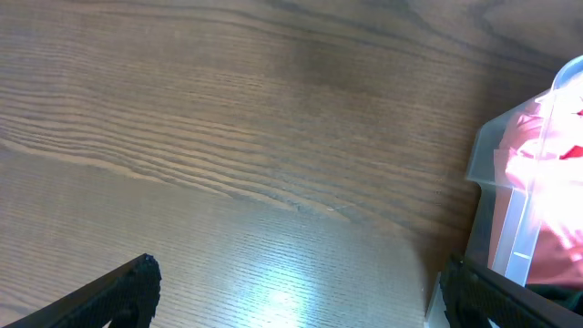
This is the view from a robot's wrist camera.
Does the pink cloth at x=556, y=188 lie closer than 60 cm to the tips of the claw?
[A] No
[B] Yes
B

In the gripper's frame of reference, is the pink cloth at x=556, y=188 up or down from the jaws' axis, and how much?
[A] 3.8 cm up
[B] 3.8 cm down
B

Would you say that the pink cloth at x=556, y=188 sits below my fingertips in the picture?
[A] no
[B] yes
A

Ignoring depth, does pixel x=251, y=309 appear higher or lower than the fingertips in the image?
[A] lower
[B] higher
A

